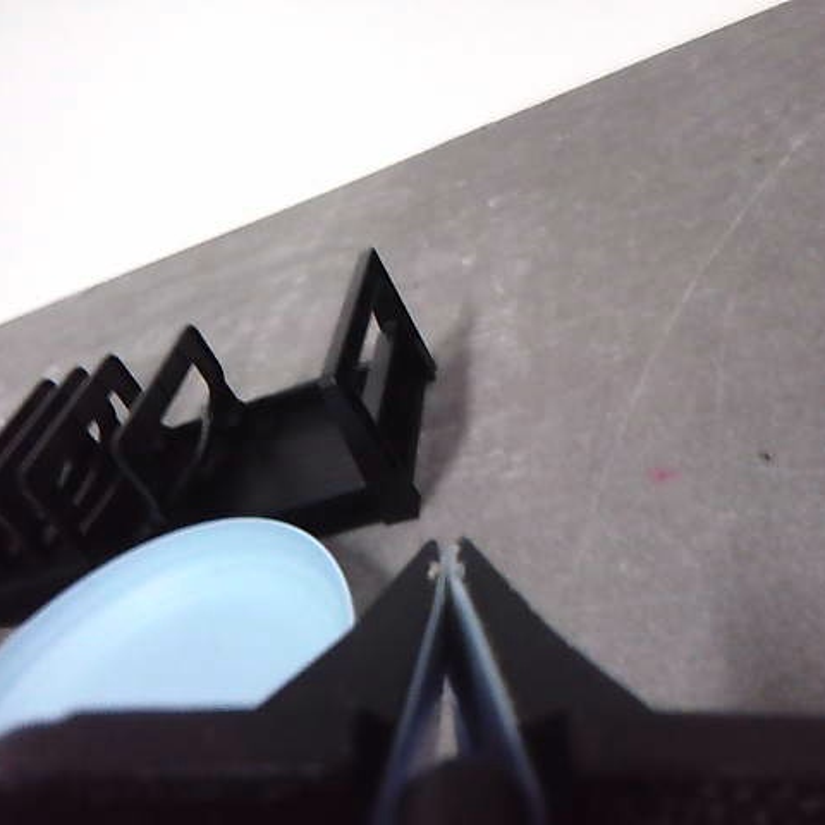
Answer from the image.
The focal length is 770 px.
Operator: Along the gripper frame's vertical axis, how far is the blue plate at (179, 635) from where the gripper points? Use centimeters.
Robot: Move the gripper 13.2 cm down.
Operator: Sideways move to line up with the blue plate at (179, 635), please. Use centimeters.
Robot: Looks like 11.1 cm to the left.
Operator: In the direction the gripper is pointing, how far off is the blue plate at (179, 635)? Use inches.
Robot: Approx. 6.0 in.
